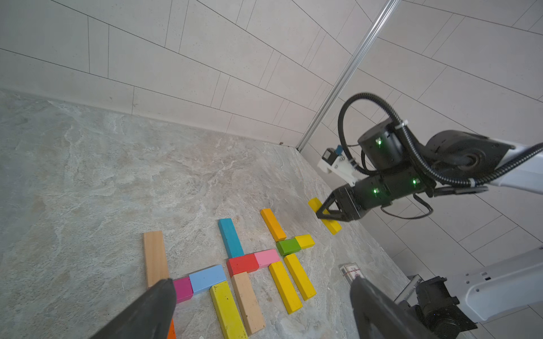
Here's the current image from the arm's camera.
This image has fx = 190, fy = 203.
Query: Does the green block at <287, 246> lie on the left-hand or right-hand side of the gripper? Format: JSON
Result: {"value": "right"}
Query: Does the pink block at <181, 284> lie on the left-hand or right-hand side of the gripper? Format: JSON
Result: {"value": "left"}
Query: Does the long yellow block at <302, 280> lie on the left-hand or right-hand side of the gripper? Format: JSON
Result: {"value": "right"}
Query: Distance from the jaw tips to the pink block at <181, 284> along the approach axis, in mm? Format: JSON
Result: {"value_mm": 133}
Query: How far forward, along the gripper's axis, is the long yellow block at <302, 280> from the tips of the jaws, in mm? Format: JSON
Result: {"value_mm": 213}
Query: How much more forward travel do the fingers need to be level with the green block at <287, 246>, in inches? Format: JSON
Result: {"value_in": 11.0}
